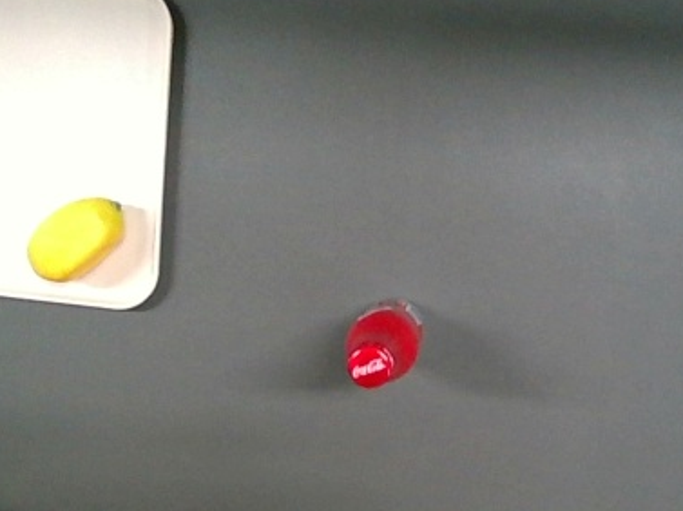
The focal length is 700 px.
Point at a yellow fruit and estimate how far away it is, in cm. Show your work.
Position in the image: (80, 234)
Endpoints: (35, 270), (118, 204)
Size in pixels = √((118 - 35)² + (270 - 204)²) = 106 px
Physical size ≈ 8.3 cm
Depth = focal length × physical size / size in pixels = 700 × 8.3 / 106 = 54.8 cm
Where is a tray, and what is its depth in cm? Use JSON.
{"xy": [4, 93], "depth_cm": 57.6}
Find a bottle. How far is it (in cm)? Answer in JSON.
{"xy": [383, 347], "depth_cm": 42.7}
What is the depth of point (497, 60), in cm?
56.9
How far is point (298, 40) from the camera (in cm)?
56.8
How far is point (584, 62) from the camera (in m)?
0.568
